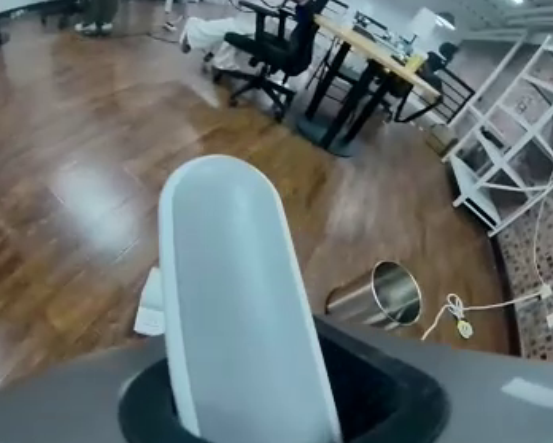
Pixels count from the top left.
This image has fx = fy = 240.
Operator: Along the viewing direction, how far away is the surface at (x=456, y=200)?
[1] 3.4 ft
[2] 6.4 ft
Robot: 2
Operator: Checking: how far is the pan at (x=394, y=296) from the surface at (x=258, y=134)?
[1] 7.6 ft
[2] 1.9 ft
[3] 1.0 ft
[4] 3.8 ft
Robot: 4
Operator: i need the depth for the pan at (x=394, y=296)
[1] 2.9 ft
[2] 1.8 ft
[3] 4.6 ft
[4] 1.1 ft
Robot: 1
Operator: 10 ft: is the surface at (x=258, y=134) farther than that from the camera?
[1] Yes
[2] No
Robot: 2
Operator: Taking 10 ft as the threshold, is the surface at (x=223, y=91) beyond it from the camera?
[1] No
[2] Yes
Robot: 1
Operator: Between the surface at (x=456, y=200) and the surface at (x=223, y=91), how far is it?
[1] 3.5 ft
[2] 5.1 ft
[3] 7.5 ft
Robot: 3
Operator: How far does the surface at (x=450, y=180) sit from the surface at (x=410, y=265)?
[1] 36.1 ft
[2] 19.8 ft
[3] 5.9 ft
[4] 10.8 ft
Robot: 3
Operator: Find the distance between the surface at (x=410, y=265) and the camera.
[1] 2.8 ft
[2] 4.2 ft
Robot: 2
